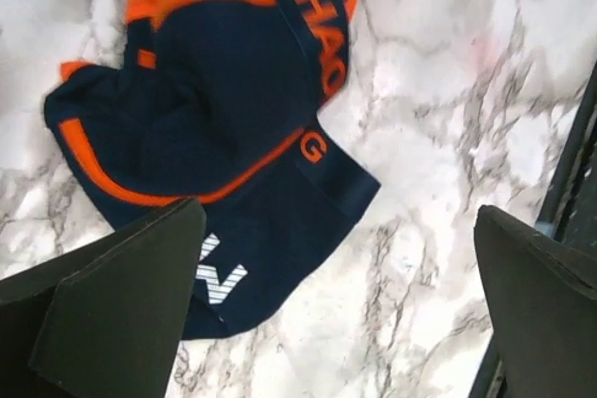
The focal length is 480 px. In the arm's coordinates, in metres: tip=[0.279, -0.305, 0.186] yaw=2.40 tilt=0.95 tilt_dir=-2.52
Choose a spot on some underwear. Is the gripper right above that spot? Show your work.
Underwear: pixel (235, 59)
Spot straight below the gripper: (269, 200)
Gap right in the image ~ -0.026 m
Gap up in the image ~ 0.068 m
Image right, in the arm's axes = (cos(yaw), sin(yaw)) = (cos(2.40), sin(2.40)) = (-0.737, 0.675)
Image up, in the arm's axes = (-sin(yaw), cos(yaw)) = (-0.675, -0.737)
Move = gap right * image right + gap up * image up = -0.026 * (-0.737, 0.675) + 0.068 * (-0.675, -0.737) = (-0.027, -0.068) m
Target = tip + move = (0.279, -0.305) + (-0.027, -0.068) = (0.252, -0.373) m
Distance to move = sqrt((-0.027)**2 + (-0.068)**2) = 0.073 m
Lined up (within 0.02 m)? 0.073 >= 0.02, so no
